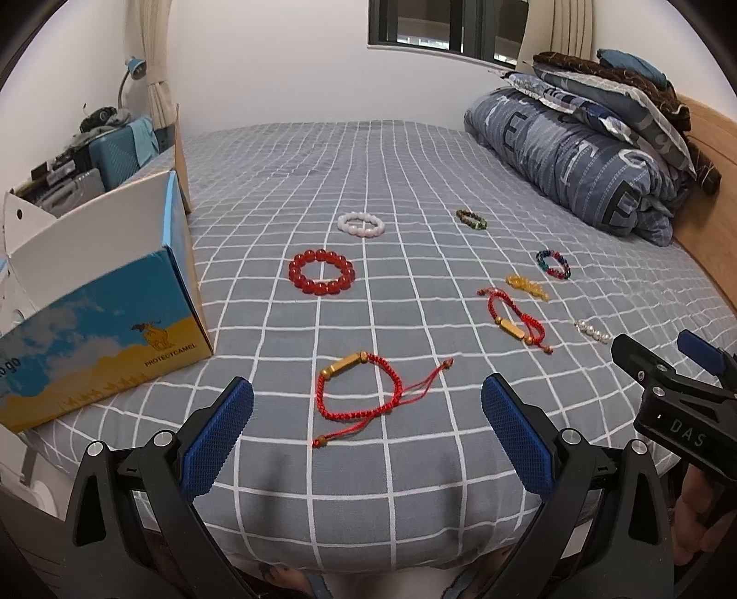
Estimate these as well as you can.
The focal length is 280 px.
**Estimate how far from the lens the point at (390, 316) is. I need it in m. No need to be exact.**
Depth: 0.26 m.

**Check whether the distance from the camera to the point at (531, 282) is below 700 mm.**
Yes.

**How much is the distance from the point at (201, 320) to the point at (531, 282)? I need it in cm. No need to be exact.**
About 38 cm.

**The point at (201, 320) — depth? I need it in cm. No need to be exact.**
Its depth is about 21 cm.

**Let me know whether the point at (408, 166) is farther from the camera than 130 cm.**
No.

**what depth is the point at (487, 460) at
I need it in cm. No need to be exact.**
Maybe 16 cm.

